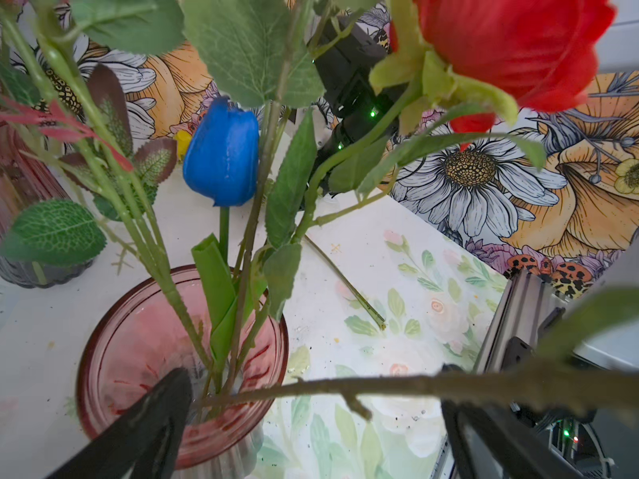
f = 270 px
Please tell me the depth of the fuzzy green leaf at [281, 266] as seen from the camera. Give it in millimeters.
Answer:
120 millimeters, roughly.
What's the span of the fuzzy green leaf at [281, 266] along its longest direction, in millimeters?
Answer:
It comes to about 32 millimeters.
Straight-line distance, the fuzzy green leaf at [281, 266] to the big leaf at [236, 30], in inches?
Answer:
It comes to 3.5 inches.
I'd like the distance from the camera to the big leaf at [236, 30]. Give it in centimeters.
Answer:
Around 9.9 centimeters.
